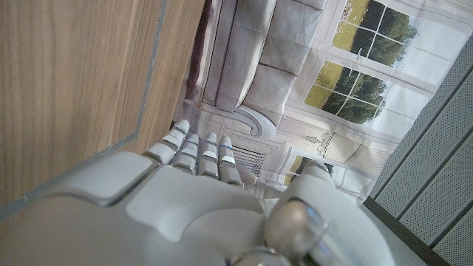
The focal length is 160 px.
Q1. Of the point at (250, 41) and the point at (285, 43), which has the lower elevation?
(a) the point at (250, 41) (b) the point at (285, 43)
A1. a

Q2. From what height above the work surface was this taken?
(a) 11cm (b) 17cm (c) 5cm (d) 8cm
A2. b

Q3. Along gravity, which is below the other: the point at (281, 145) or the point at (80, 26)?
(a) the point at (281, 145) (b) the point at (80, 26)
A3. b

